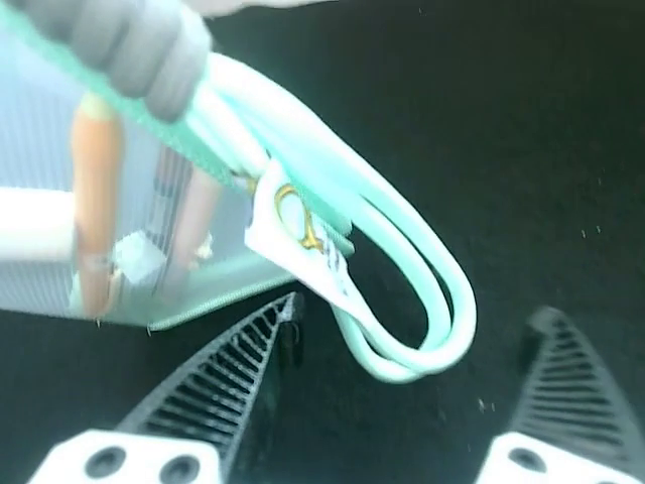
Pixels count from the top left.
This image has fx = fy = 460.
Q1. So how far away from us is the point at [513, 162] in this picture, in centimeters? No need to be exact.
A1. Approximately 26cm.

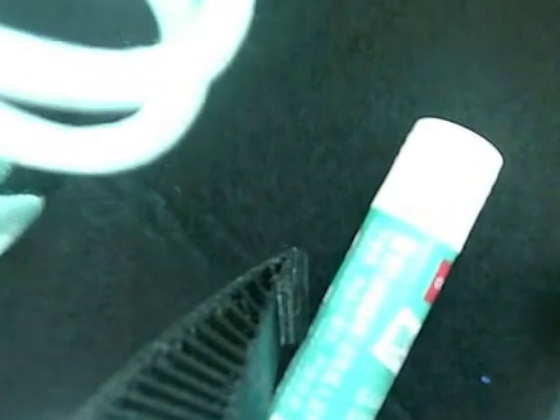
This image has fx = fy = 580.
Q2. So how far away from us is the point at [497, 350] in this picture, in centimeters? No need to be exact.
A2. Approximately 15cm.

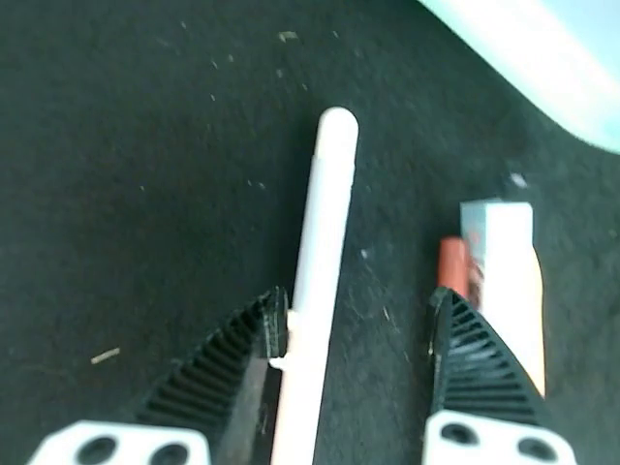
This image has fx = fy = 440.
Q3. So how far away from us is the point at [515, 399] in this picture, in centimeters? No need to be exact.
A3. Approximately 8cm.

